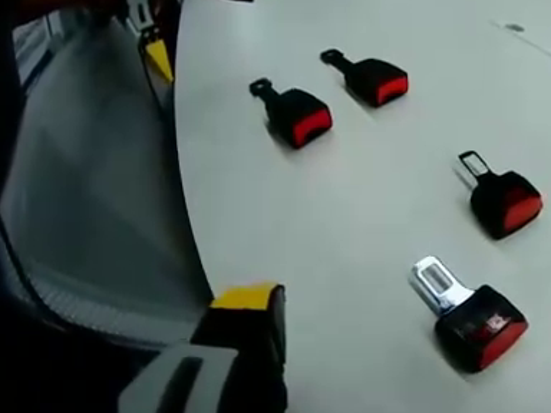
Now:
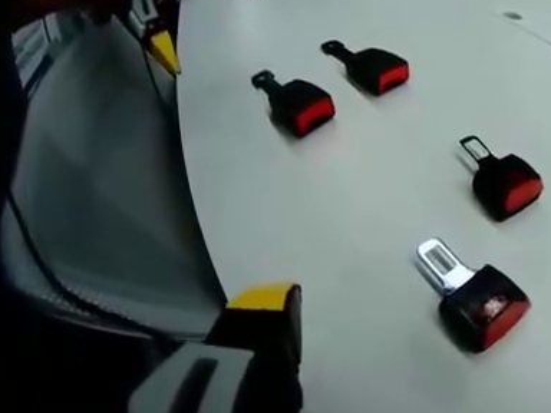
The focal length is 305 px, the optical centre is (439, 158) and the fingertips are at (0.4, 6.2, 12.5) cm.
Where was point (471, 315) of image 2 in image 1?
[468, 335]
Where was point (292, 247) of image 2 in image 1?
[285, 257]
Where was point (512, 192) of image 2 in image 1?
[511, 210]
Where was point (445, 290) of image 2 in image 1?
[441, 309]
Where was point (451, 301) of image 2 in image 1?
[447, 321]
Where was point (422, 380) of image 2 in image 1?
[415, 398]
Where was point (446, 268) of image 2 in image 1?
[443, 287]
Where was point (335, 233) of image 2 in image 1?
[328, 246]
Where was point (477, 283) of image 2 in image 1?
[474, 303]
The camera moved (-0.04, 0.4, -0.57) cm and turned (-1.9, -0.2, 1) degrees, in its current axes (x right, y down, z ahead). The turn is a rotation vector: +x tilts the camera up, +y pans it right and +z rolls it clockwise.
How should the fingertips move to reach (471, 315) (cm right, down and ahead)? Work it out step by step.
In image 1: (468, 335)
Lens distortion: too large to triangulate
Depth: about 17.1 cm
Right of the camera: about 2.0 cm
Down from the camera: about 9.8 cm
From the fingertips = (right, down, depth) - fingertips = (2.0, 9.8, 17.1) - (0.4, 6.2, 12.5) = (1.6, 3.6, 4.6) cm
Would the fingertips close on that exact spot? no
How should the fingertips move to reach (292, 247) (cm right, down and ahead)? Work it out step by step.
In image 1: (285, 257)
Lens distortion: too large to triangulate
Depth: about 20.9 cm
Right of the camera: about -11.4 cm
Down from the camera: about 6.9 cm
From the fingertips = (right, down, depth) - fingertips = (-11.4, 6.9, 20.9) - (0.4, 6.2, 12.5) = (-11.8, 0.7, 8.4) cm
Would the fingertips close on that exact spot? no
